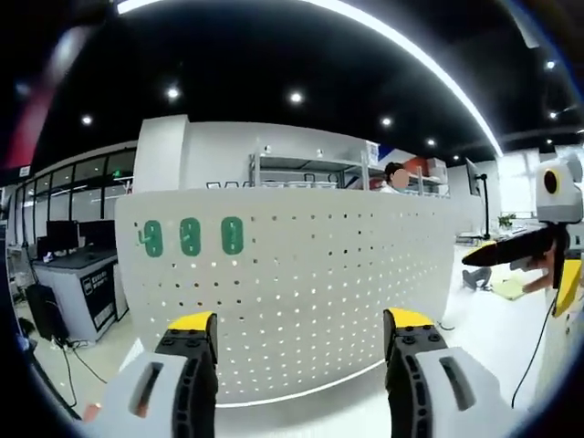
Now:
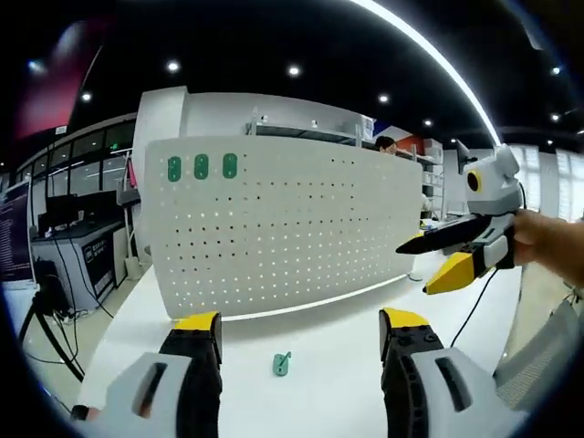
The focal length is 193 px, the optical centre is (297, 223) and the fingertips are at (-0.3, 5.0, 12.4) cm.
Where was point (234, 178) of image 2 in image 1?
[241, 254]
